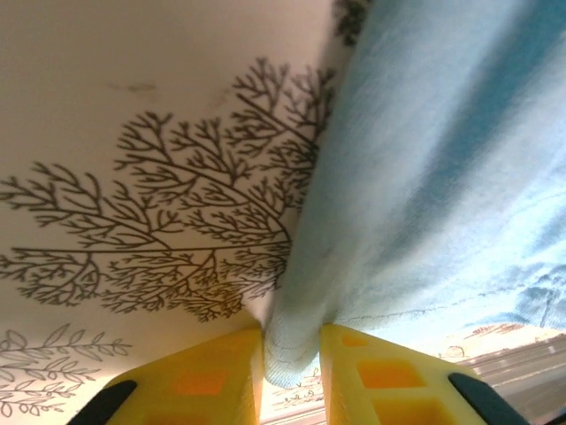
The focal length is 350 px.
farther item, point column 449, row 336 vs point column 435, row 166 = Point column 449, row 336.
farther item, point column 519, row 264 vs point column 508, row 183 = Point column 519, row 264.
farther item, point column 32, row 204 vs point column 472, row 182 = Point column 472, row 182.
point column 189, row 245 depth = 6.1cm.
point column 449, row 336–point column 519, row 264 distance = 5.4cm.
